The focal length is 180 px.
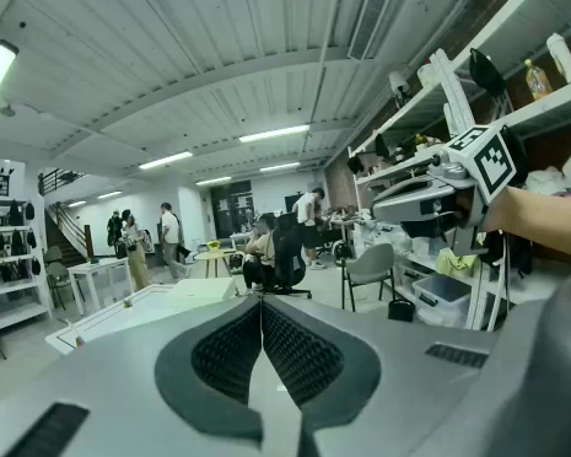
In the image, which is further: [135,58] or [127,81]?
[127,81]

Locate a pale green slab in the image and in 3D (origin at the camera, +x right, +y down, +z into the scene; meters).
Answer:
[206,288], at (-0.399, 0.320, 0.898)

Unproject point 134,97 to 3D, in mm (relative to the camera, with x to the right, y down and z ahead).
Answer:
(-1868, -1636, 1509)

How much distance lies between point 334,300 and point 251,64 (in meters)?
2.96

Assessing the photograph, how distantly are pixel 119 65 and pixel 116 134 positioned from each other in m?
1.67

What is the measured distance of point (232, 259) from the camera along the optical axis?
372.3 centimetres

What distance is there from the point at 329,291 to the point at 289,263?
0.89 metres

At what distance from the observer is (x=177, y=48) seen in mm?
1087

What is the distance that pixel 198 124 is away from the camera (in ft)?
8.76

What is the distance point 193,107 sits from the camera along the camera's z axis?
84.90 inches

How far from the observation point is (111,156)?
9.010 feet

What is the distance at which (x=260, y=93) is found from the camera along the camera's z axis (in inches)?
88.15

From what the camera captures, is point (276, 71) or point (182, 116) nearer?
point (276, 71)

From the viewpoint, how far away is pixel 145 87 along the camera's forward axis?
143.3 cm

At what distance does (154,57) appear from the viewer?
107.2 cm

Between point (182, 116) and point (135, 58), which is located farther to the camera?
point (182, 116)

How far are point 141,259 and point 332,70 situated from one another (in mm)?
4381

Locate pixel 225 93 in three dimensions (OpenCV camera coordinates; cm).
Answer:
(-78.0, -184.7, 205.4)
